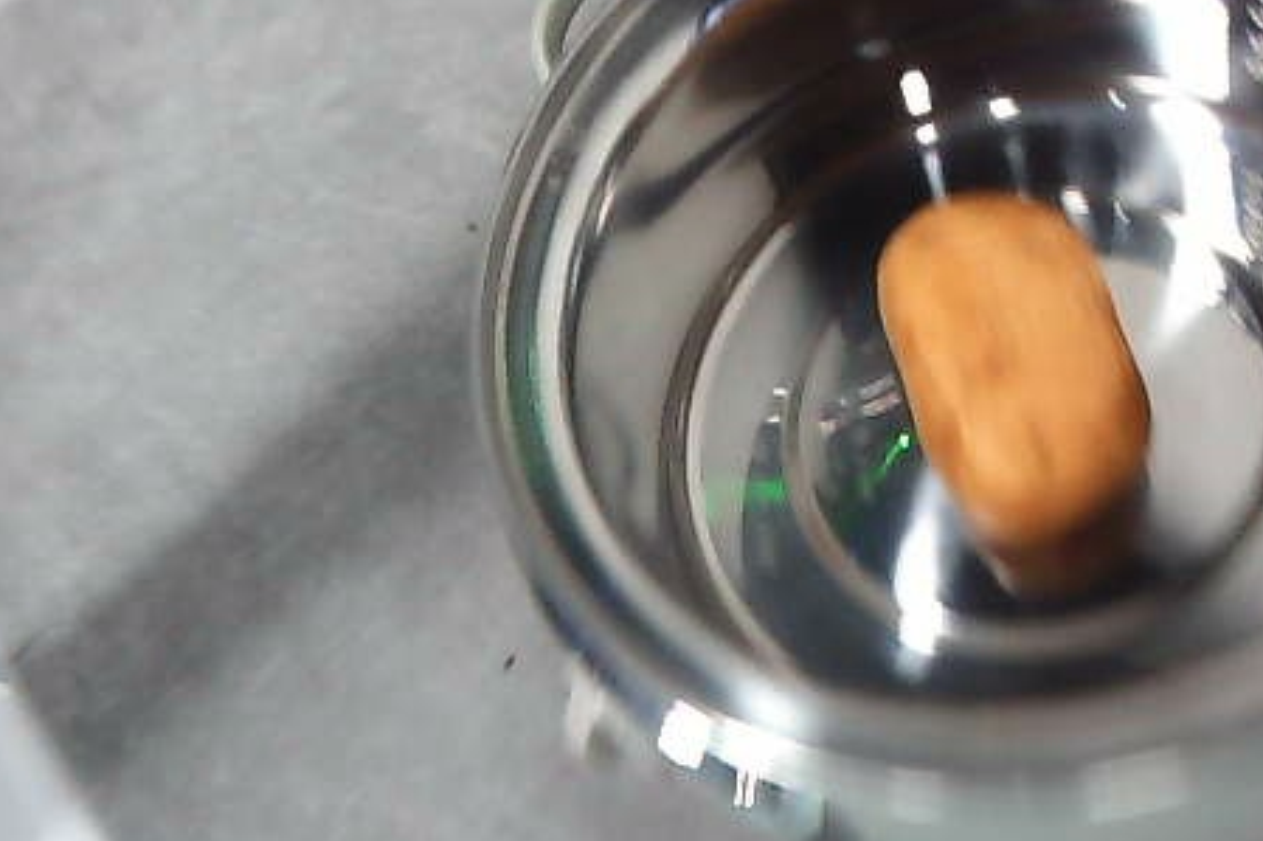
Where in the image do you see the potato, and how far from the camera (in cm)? <1014, 378>, 29.1 cm
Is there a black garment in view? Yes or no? no
